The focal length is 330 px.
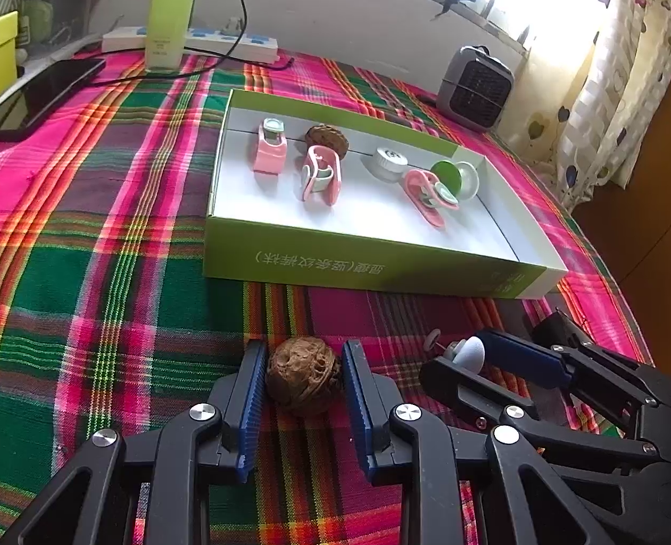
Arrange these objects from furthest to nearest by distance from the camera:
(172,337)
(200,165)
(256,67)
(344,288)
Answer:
(256,67), (200,165), (344,288), (172,337)

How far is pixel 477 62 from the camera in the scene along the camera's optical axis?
0.397m

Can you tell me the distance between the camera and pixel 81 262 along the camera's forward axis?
0.119 metres

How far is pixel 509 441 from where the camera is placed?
0.066 meters

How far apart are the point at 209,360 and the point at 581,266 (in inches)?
15.71

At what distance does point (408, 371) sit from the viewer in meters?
0.147

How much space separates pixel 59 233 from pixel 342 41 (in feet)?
2.049

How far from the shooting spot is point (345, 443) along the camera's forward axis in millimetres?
115

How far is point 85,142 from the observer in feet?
0.554

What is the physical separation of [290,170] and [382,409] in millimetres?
173

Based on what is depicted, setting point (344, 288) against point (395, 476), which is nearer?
point (395, 476)

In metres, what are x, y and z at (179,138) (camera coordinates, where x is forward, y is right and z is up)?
(0.203, -0.111, 0.097)

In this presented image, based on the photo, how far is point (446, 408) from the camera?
5.51 inches

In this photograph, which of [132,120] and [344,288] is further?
[132,120]

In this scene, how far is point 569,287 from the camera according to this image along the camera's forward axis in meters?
0.265

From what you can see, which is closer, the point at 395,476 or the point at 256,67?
the point at 395,476

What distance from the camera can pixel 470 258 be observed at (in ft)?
0.520

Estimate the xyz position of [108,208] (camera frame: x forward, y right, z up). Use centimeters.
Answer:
(14.3, -12.1, 3.5)

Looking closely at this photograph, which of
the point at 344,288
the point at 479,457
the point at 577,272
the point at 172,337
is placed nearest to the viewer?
the point at 479,457

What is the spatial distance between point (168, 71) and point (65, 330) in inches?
12.23

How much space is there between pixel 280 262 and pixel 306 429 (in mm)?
69

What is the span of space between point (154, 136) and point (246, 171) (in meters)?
0.081

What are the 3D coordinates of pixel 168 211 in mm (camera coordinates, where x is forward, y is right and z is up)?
(156, -88, 32)
